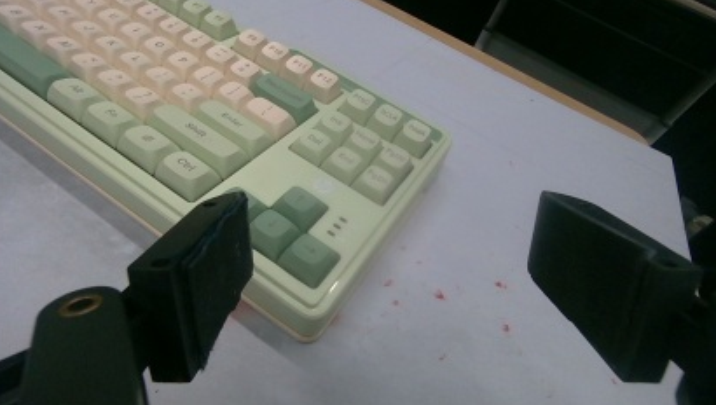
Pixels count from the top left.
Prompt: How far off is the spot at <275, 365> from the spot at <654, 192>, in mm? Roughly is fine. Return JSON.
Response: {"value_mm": 361}

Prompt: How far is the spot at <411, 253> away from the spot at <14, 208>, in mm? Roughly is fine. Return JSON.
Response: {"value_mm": 182}

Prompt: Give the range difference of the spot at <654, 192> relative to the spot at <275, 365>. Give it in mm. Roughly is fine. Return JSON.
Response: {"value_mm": 189}

